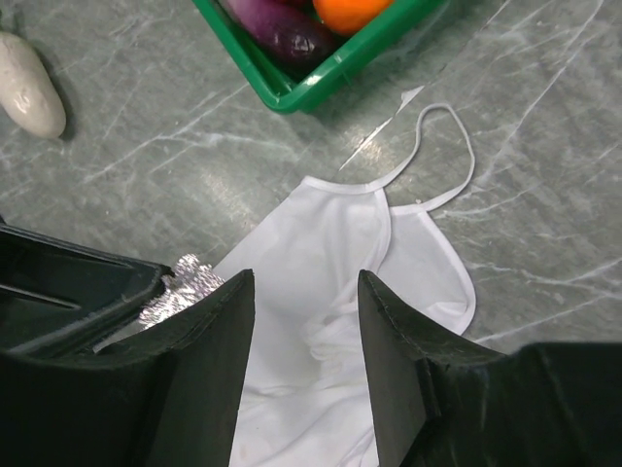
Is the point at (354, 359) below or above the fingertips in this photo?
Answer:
The point at (354, 359) appears below the fingertips in the photo.
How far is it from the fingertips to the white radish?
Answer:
About 40.8 centimeters from the white radish.
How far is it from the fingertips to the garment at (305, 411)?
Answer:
About 21.9 centimeters from the garment.
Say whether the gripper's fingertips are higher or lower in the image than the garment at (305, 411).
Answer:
In the image, the gripper's fingertips appear higher than the garment at (305, 411).
